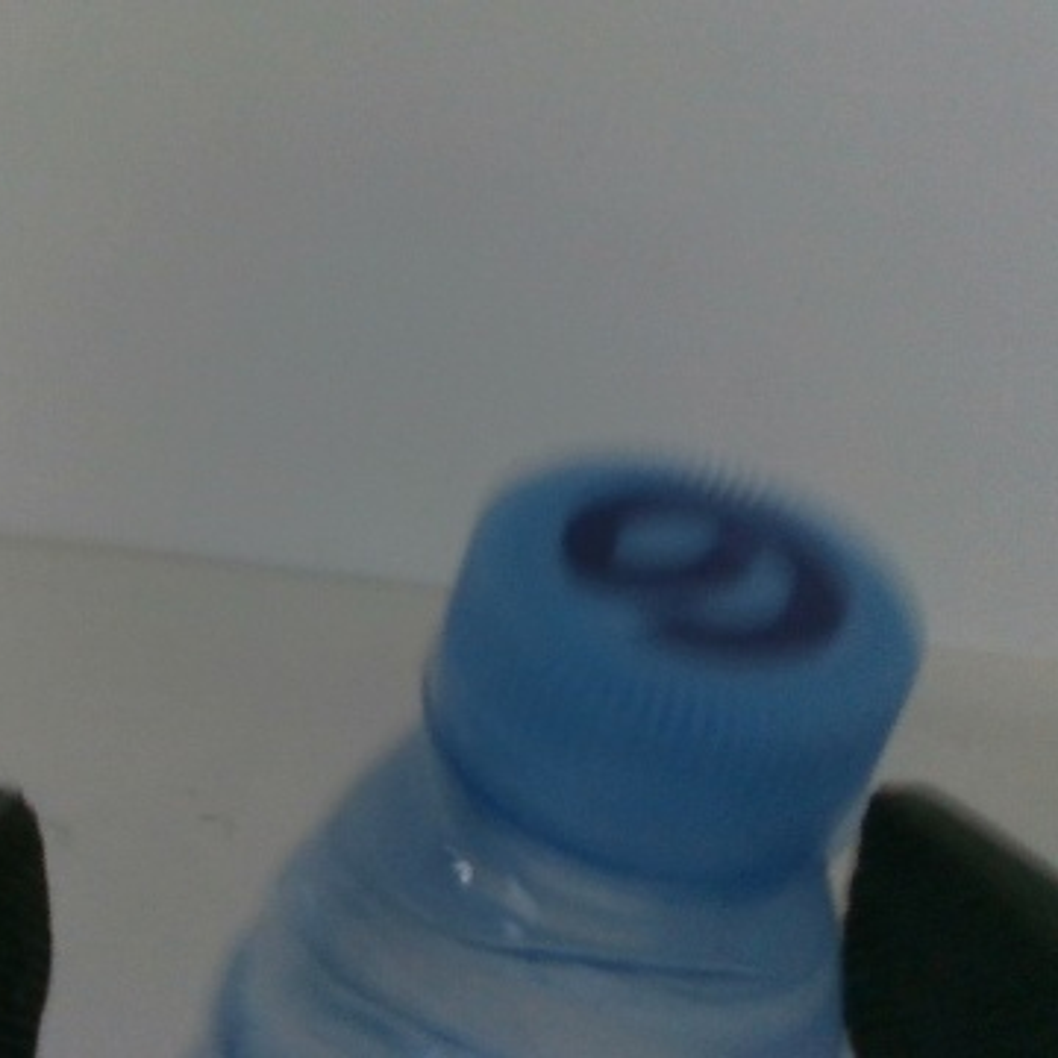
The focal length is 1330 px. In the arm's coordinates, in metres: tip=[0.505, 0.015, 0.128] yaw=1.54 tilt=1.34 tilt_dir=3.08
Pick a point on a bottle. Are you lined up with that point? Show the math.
Bottle: at (653, 733)
Going straight down, the gripper lands: below the picture
Error right in the picture ≈ 0.070 m
Error up in the picture ≈ 0.152 m
Picture right, in the arm's axes = (cos(yaw), sin(yaw)) = (cos(1.54), sin(1.54)) = (0.031, 1.000)
Picture up, in the arm's axes = (-sin(yaw), cos(yaw)) = (-1.000, 0.031)
Move = error right × picture right + error up × picture up = 0.070 × (0.031, 1.000) + 0.152 × (-1.000, 0.031) = (-0.150, 0.075) m
Target = tip + move = (0.505, 0.015) + (-0.150, 0.075) = (0.355, 0.090) m
Distance to move = √((-0.150)² + 0.075²) = 0.168 m
Lined up (within 0.02 m)? 0.168 ≥ 0.02, so no
